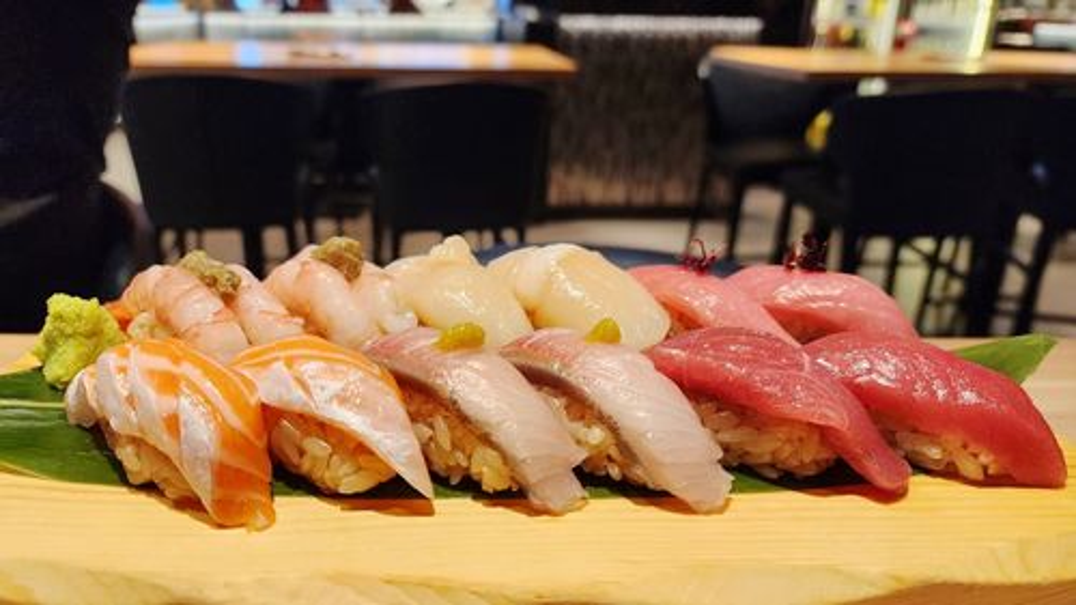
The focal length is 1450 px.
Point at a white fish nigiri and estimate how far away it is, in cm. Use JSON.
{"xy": [625, 414], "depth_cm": 33.9}
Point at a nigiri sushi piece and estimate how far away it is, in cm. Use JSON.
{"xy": [775, 405], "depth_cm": 34.1}
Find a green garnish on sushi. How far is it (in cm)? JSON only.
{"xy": [74, 336], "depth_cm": 36.5}
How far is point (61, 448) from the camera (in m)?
0.344
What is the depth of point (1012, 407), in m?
0.356
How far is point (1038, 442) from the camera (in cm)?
35.7
